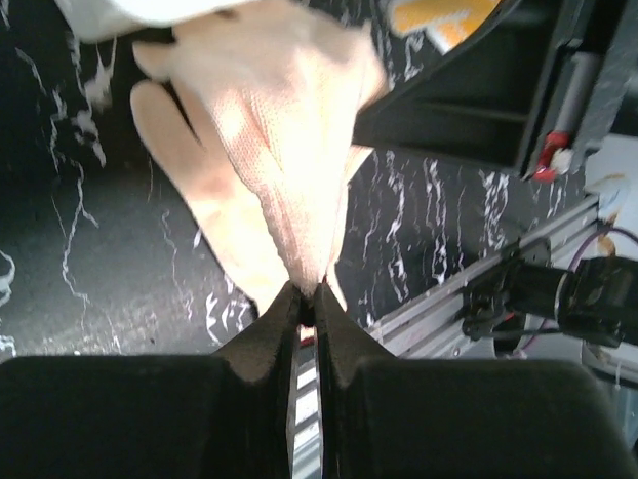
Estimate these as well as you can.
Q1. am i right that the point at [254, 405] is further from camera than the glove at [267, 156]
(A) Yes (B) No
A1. (B)

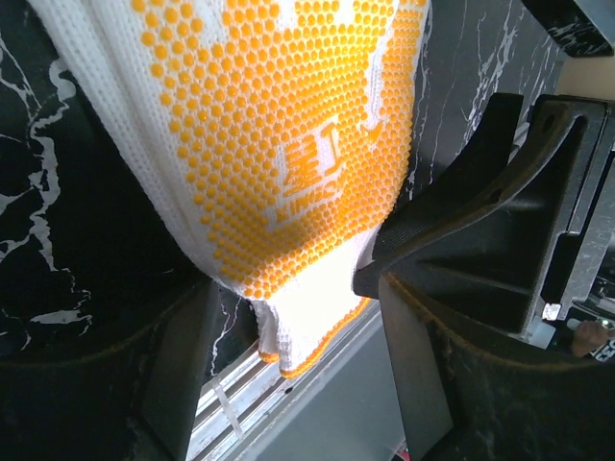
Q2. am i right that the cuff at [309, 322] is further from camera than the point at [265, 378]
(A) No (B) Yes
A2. (A)

